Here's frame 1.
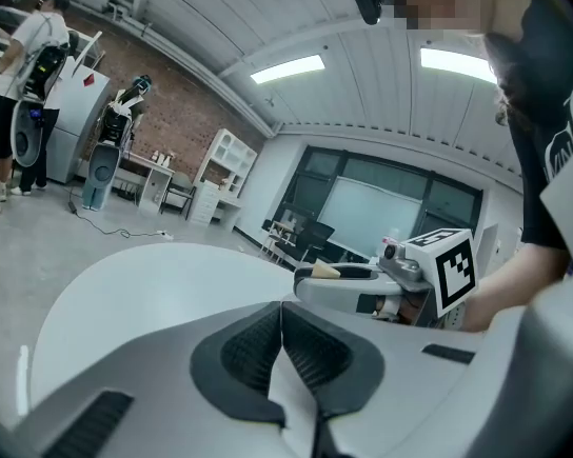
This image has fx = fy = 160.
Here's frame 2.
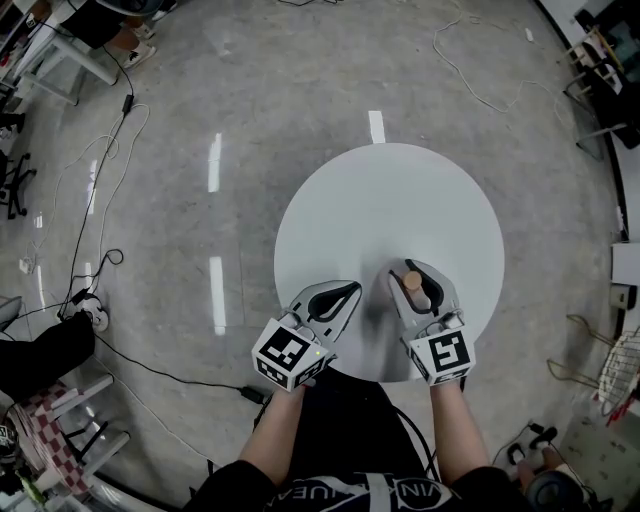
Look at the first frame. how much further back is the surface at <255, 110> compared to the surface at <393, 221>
2.7 feet
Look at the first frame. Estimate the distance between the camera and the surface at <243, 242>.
10.3 feet
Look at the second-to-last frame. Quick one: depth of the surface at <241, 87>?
8.5 feet
